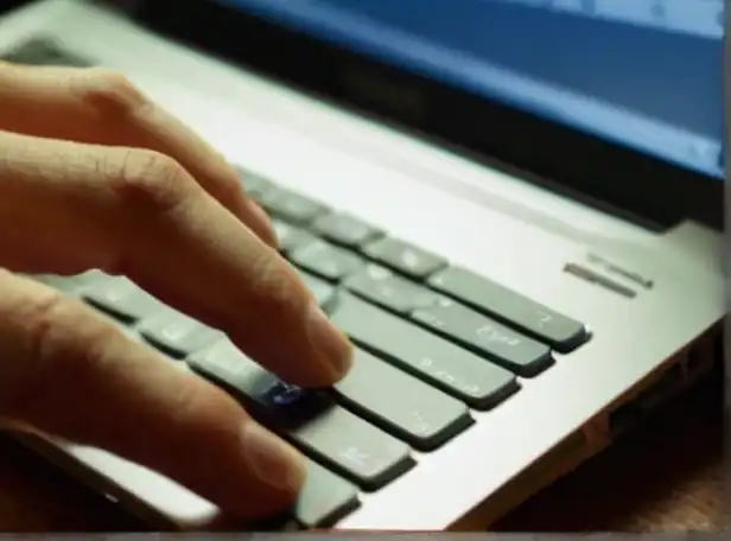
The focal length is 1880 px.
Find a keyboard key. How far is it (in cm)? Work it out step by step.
Location: (306, 418)
Endpoints: (195, 354), (399, 475)
Apparent span = √((399 - 195)² + (475 - 354)²) = 237 px
Physical span ≈ 4.3 cm
Distance = focal length × physical span / apparent span = 1880 × 4.3 / 237 = 34.1 cm
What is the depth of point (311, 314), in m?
0.345
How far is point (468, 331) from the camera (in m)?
0.360
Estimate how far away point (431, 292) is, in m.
0.373
